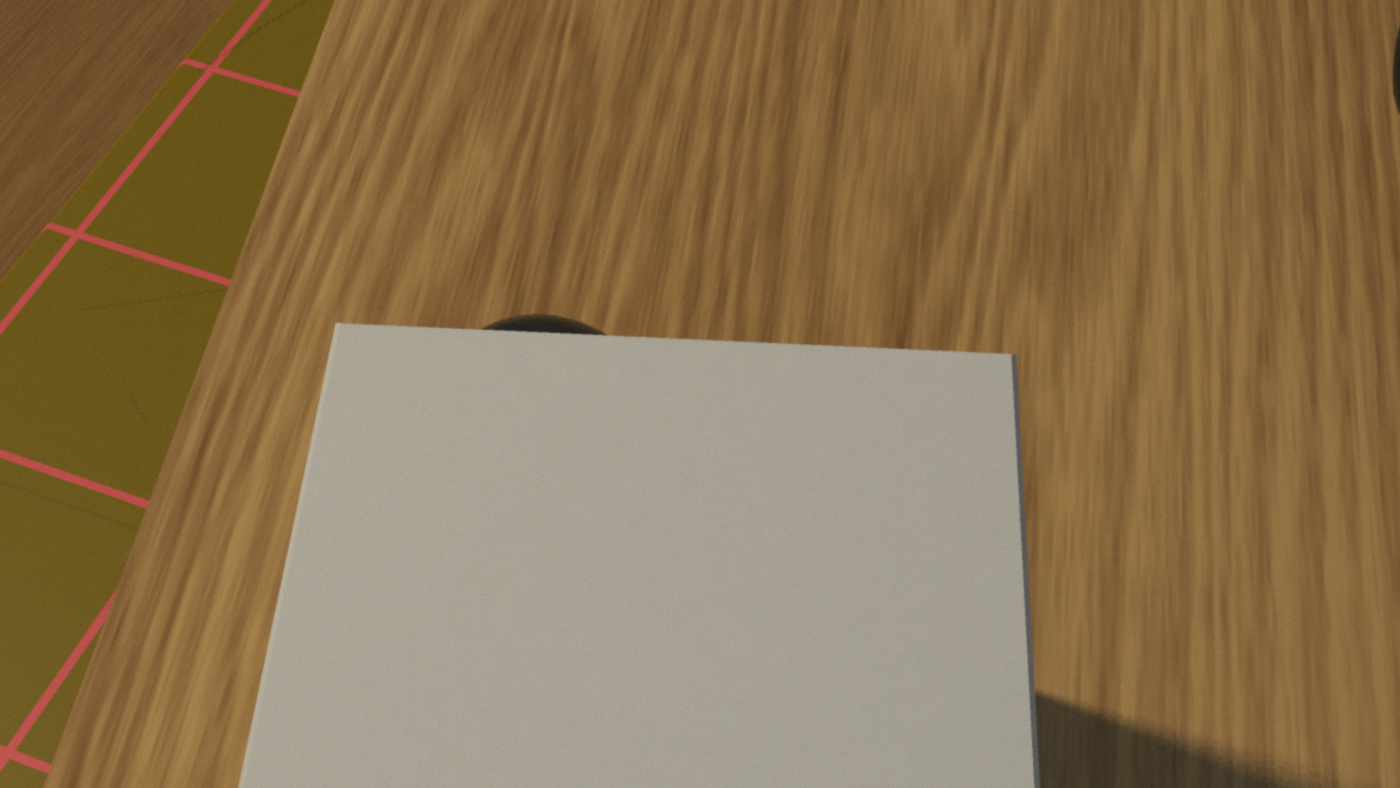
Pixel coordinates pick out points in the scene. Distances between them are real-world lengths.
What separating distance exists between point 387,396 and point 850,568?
66 millimetres

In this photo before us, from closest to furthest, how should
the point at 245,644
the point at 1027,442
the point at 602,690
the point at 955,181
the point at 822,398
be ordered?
1. the point at 602,690
2. the point at 822,398
3. the point at 245,644
4. the point at 1027,442
5. the point at 955,181

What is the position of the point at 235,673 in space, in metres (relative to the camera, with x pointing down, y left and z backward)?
(0.045, 0.075, -0.358)

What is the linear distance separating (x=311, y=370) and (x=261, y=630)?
0.06 m

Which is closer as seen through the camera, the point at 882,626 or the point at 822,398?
the point at 882,626

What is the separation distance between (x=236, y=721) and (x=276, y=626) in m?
0.09

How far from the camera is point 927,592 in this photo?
0.28 metres

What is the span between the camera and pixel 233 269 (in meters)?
0.42

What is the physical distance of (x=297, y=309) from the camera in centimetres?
40.9

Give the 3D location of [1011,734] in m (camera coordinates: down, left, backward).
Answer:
(0.040, -0.037, -0.263)

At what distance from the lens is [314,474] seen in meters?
0.29

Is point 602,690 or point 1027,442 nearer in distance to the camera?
point 602,690

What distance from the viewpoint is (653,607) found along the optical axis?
0.27 meters

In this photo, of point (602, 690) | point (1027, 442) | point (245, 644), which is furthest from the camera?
point (1027, 442)

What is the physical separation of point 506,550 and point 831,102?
19.2 centimetres

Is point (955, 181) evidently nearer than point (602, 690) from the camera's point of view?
No

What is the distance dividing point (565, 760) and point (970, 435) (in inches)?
2.79

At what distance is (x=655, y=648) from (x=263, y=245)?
0.18 meters

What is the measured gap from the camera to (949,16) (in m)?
0.47

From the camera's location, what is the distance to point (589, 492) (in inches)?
11.23

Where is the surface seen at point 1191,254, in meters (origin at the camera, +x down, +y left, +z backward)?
(-0.026, -0.093, -0.421)

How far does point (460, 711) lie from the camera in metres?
0.26

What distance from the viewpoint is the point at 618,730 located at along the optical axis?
0.26 metres
